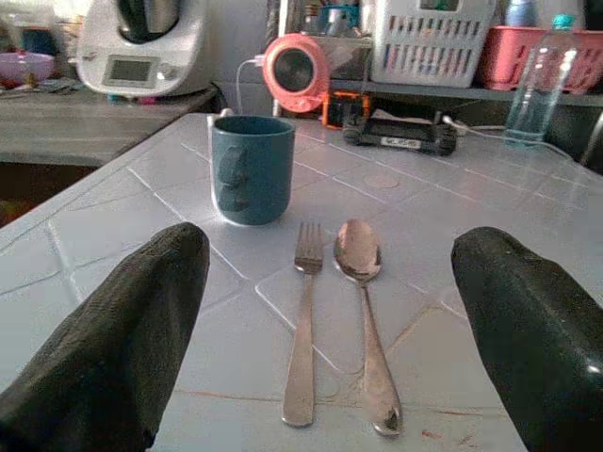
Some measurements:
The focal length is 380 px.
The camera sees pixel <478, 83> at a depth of 82 centimetres.
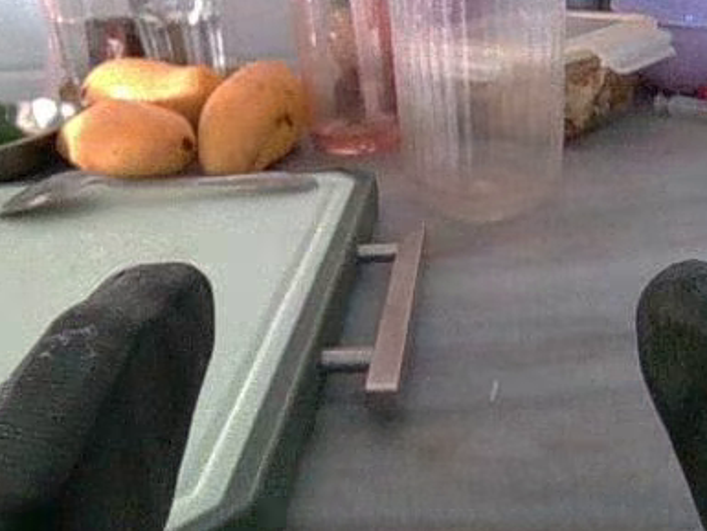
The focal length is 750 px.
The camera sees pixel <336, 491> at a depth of 23 centimetres.
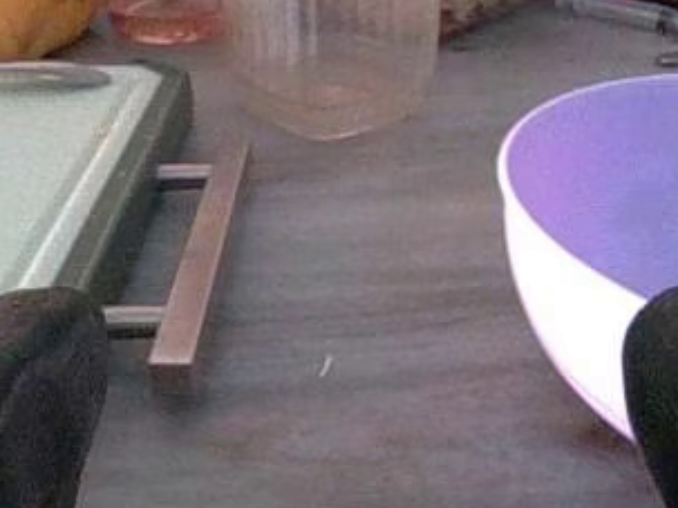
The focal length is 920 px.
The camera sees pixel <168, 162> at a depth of 34 centimetres.
